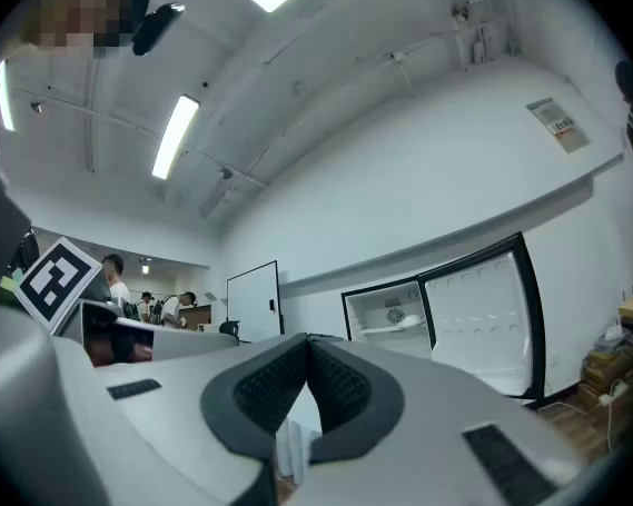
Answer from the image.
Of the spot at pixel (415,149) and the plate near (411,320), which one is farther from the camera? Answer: The spot at pixel (415,149).
